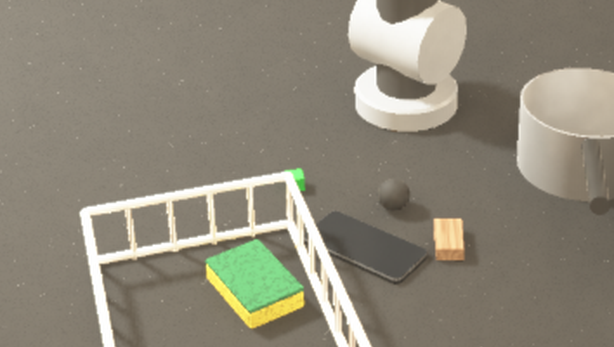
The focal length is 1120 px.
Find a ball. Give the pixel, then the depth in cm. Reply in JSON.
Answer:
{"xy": [394, 195], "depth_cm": 133.7}

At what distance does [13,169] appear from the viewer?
57.69 inches

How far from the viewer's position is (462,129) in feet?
4.956

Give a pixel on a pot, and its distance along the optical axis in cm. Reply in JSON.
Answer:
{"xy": [585, 113], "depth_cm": 148.0}

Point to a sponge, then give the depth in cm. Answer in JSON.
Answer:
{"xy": [255, 283], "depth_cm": 121.8}

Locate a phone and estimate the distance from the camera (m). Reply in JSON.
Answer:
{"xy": [368, 247], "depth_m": 1.294}

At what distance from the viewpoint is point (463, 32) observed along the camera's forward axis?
58.77 inches

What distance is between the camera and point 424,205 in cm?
137.0

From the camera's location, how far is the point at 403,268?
4.135 feet
